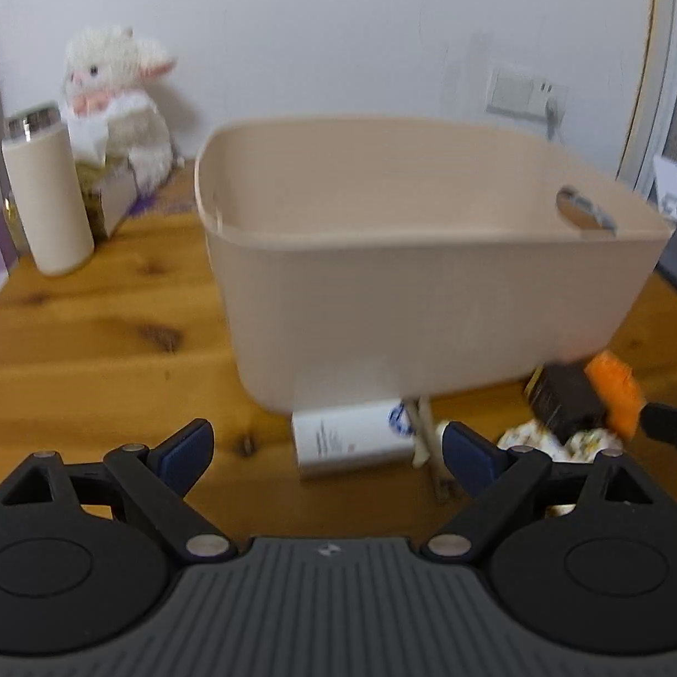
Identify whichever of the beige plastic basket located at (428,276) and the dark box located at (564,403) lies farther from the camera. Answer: dark box
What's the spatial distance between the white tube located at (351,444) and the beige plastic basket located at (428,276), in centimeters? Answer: 9.3
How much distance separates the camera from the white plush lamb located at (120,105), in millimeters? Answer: 383
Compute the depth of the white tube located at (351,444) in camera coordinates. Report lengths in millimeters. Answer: 199
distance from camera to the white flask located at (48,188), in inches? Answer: 11.0
